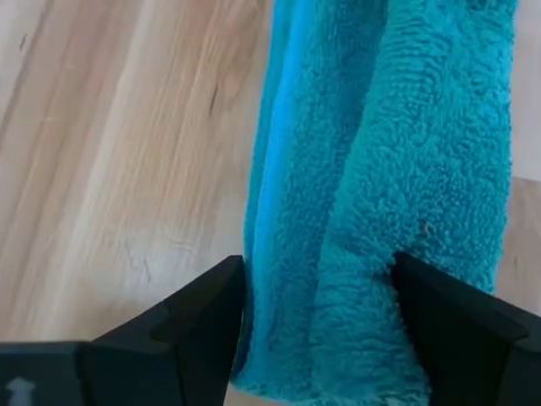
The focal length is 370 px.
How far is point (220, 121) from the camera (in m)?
0.124
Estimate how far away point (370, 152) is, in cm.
10.3
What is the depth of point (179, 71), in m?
0.127
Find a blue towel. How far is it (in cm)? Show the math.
Location: (381, 176)
Endpoints: (249, 190), (505, 208)
Size in pixels = √((505 - 249)² + (208 - 190)²) = 257 px
Actual size ≈ 7.5 cm
Depth = focal length · actual size / size in pixels = 370 · 7.5 / 257 = 10.8 cm
